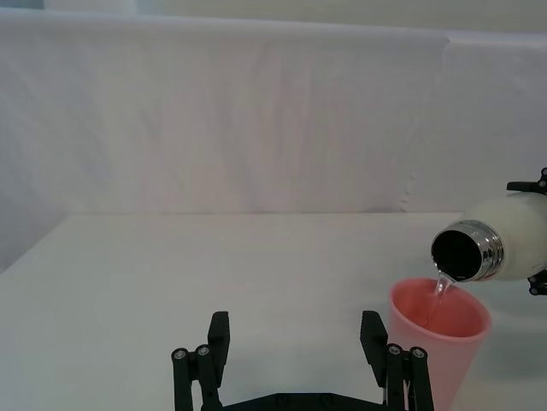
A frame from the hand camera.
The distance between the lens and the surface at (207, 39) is 482 millimetres.
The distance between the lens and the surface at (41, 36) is 463 millimetres.
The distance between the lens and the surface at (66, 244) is 500 millimetres.
